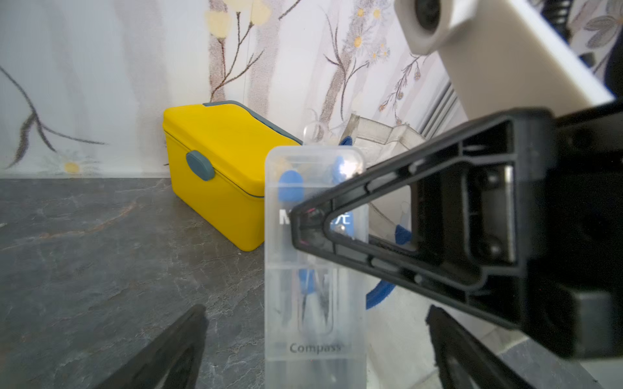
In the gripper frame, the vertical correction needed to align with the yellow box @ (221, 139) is ten millimetres up.
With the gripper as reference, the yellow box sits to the left.
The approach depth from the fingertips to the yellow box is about two hundred forty-six millimetres.
